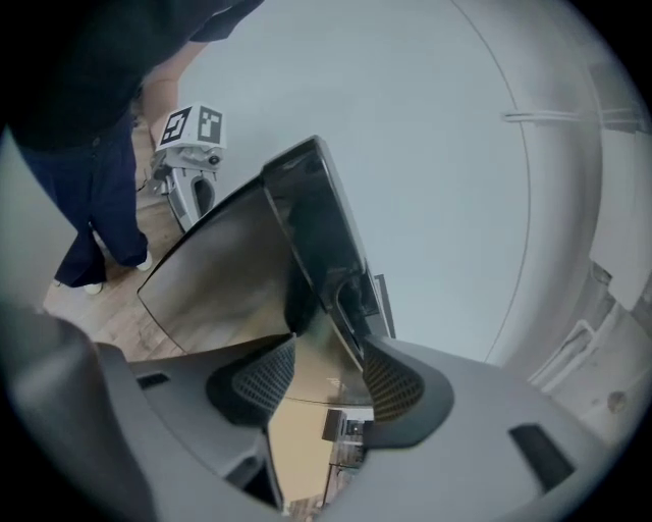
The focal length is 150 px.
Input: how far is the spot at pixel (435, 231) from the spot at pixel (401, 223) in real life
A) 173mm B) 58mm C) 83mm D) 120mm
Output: A
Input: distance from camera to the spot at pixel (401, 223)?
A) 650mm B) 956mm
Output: A
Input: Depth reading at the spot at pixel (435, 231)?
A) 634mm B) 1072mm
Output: A
